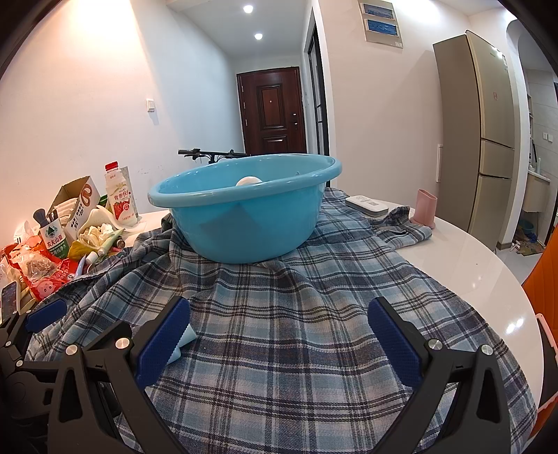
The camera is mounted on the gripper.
How much farther from the camera is the pink cup @ (424, 208) than the basin @ (244, 217)? Measure in millimetres. Just the number.

98

Who's closer to the camera, the spot at pixel (428, 300) or the spot at pixel (124, 114)?

spot at pixel (428, 300)

How far is the basin @ (244, 217) from the spot at pixel (224, 86)? Measure in millimetres. Just the number.

3259

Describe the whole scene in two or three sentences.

A large blue plastic tub sits on a table covered with a dark plaid cloth, with a pink cup to its right and a cluttered pile including a cardboard box, bottles and bags to its left. Black gripper parts with blue pads reach in from the lower left and lower right. Behind the table are white walls, a dark brown door and a tall grey refrigerator.

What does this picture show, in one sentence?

It shows a big blue tub on a table draped with a checked cloth inside a home, with black and blue gripper parts in the foreground.

How far is the spot at pixel (124, 114) to the pink cup @ (424, 208)? Measure in millimetres. Just the number.

1430

